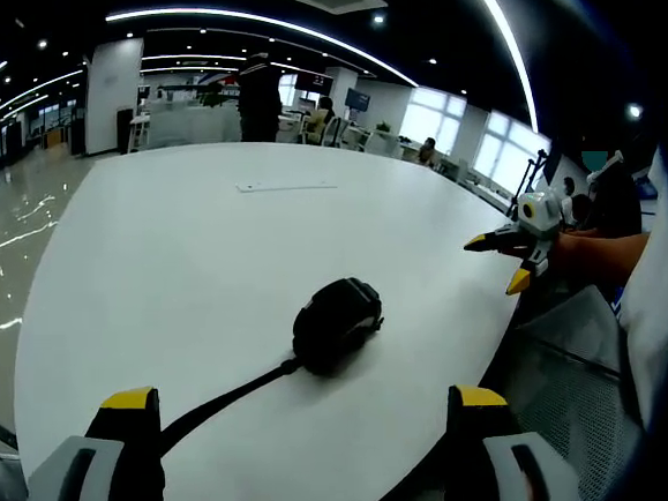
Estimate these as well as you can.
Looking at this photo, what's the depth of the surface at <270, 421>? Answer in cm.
16.7 cm
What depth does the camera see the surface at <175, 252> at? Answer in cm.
30.6 cm
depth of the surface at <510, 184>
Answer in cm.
412.3 cm
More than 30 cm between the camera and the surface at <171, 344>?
nope
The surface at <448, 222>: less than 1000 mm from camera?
yep
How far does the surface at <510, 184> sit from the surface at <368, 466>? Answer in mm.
5732 mm
